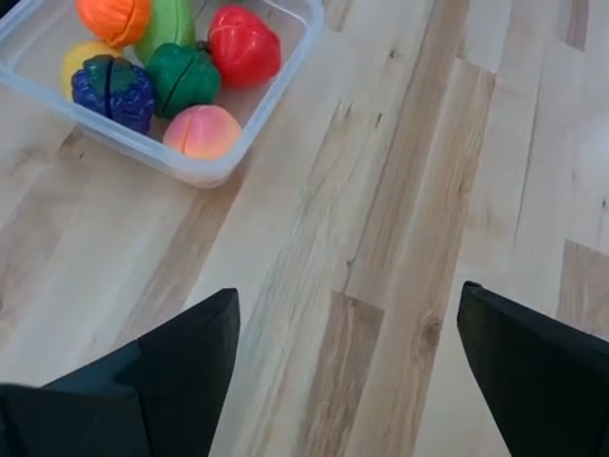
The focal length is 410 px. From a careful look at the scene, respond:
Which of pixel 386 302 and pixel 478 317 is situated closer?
pixel 478 317

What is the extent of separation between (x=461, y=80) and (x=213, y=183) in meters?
0.255

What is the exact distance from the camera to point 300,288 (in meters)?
0.290

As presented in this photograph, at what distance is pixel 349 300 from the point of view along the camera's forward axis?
292 mm

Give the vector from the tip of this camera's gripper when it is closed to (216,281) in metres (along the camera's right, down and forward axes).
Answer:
(-0.072, 0.016, 0.173)

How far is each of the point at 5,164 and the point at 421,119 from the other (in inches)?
12.82

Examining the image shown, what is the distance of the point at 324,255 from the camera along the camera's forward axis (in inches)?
11.87

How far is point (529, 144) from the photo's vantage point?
1.219 feet

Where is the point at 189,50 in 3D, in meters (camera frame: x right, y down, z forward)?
(-0.078, -0.121, 0.280)

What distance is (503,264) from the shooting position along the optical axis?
322mm

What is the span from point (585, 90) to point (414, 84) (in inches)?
7.32

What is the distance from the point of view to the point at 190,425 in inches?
2.99

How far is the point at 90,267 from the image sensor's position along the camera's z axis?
27.2 centimetres

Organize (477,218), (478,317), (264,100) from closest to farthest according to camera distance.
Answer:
(478,317) → (264,100) → (477,218)

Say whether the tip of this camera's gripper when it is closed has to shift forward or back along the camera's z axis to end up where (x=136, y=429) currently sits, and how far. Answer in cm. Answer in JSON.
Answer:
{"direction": "back", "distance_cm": 5.1}

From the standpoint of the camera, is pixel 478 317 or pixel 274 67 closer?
pixel 478 317

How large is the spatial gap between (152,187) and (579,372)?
287 millimetres

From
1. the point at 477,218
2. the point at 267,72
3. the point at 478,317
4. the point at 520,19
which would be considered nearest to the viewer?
the point at 478,317

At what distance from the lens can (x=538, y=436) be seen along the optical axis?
73 mm

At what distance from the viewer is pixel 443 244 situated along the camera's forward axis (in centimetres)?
32.1

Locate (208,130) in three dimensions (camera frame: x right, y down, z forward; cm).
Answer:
(-6.3, -6.4, 27.0)

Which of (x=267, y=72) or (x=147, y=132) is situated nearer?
(x=147, y=132)

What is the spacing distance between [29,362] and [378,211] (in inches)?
10.02

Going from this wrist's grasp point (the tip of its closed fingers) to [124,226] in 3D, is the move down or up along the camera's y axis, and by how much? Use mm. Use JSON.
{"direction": "up", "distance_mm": 22}

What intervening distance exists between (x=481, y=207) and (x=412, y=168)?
0.065 m

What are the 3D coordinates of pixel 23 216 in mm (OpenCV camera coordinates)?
(-190, -8, 277)

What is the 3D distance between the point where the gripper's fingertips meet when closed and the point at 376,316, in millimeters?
191
